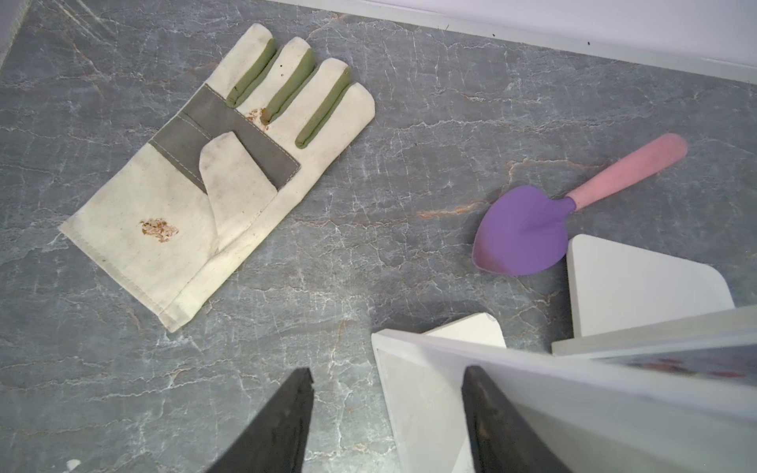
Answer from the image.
Input: Scanning the camera image from right to left, does the glove show up earlier than the gripper?
(A) no (B) yes
Output: A
Input: A person stands in front of the camera, facing it. Which of their hands, right or left, is farther from the glove?
(A) right (B) left
Output: B
